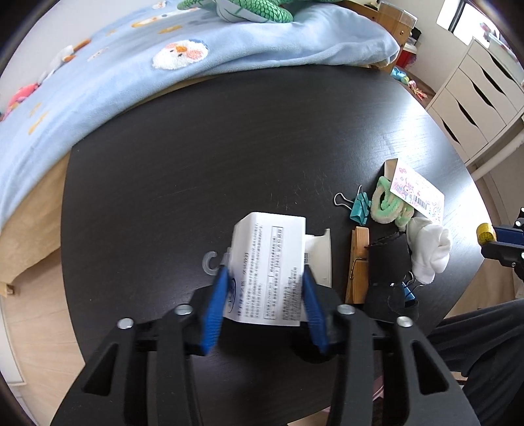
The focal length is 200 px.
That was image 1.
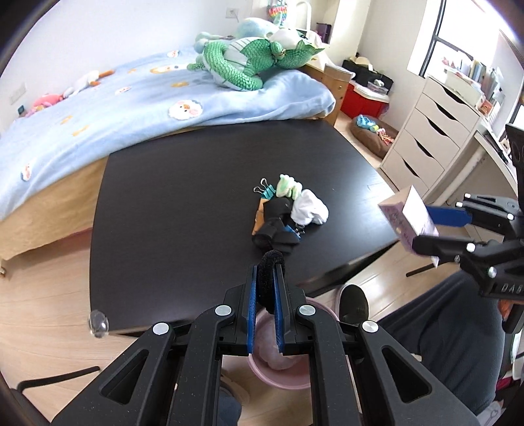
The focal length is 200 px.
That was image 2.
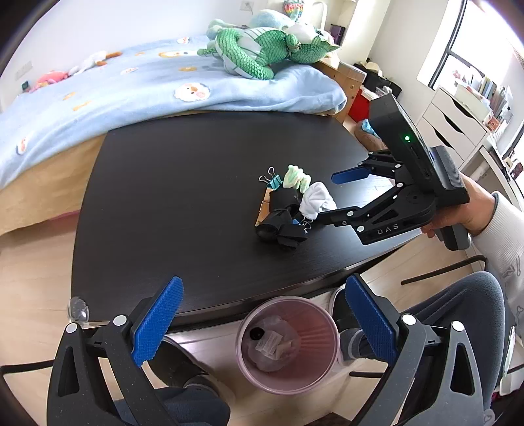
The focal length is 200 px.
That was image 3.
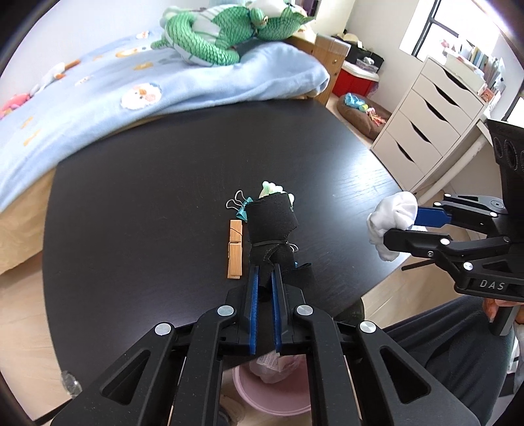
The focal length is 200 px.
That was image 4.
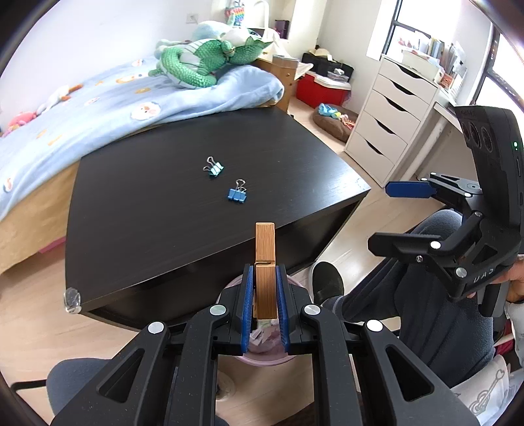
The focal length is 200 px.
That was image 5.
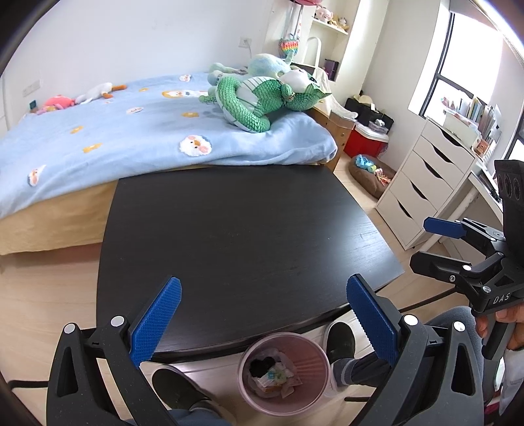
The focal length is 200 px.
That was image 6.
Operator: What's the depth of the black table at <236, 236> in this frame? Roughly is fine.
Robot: 353 mm
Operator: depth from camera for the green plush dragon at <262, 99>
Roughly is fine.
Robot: 519 mm
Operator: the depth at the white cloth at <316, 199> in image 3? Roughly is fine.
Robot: 236 mm
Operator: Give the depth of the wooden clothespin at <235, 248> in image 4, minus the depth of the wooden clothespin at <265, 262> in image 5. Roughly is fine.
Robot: 76 mm
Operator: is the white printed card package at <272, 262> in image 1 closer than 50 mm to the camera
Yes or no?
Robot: no
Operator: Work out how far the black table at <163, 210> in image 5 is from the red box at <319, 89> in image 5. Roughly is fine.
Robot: 1611 mm
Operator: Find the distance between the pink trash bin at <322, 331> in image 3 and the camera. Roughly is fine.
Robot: 393 mm
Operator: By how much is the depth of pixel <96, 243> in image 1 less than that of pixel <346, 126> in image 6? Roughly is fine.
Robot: 377 mm
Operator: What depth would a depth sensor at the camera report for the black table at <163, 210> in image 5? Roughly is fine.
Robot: 284 mm
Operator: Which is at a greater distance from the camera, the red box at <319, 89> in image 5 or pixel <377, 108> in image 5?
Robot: the red box at <319, 89> in image 5
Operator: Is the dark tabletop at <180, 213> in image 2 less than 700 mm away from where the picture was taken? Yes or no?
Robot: yes
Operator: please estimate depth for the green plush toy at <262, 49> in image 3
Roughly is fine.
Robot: 401 mm
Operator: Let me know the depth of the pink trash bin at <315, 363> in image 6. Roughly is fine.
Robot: 405 mm
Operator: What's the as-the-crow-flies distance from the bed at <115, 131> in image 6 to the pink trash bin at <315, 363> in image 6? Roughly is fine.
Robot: 918 mm
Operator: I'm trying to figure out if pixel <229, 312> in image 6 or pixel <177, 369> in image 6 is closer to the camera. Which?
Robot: pixel <229, 312> in image 6
